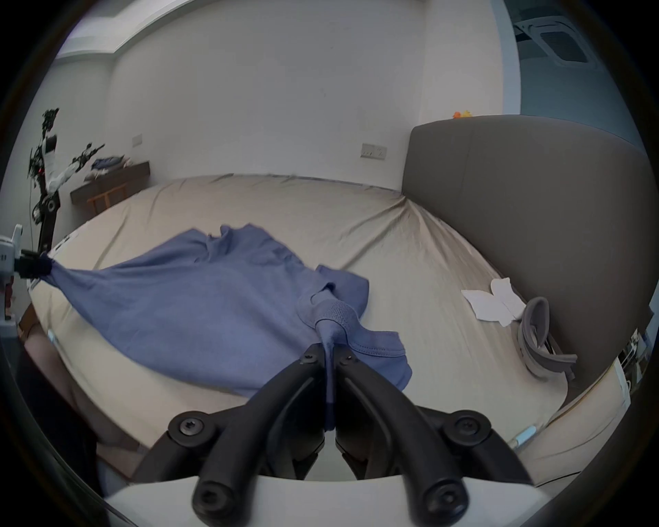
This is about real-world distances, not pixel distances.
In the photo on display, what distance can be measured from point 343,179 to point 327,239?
3.281ft

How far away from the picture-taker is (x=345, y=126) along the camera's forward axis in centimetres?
111.8

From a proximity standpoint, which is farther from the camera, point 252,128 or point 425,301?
point 252,128

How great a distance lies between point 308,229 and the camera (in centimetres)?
54.4

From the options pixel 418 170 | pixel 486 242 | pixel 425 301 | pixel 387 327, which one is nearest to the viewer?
pixel 387 327

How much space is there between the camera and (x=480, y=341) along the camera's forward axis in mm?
253

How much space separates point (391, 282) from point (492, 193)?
0.489 meters

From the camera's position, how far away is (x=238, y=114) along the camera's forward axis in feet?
3.393

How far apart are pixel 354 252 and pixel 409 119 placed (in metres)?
1.264

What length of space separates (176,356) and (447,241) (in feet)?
2.452

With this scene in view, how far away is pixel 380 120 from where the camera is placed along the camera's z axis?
42.59 inches

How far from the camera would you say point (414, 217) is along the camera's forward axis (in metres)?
0.767

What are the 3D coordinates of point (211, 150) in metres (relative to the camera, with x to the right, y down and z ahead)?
(-0.914, -0.886, 1.169)

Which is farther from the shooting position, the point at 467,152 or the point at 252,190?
the point at 252,190

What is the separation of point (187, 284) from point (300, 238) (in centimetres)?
29.2

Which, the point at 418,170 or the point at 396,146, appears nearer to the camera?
the point at 418,170

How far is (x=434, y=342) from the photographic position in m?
0.254

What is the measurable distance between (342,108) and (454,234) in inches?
43.05

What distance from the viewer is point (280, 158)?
49.11 inches

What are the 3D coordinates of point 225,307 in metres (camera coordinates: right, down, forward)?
(-0.148, 0.062, 0.249)

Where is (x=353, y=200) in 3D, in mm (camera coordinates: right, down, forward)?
(110, -294, 875)

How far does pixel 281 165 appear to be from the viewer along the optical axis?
127.5 cm

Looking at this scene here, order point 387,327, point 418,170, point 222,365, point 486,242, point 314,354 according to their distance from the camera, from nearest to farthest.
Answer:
point 314,354 → point 222,365 → point 387,327 → point 486,242 → point 418,170
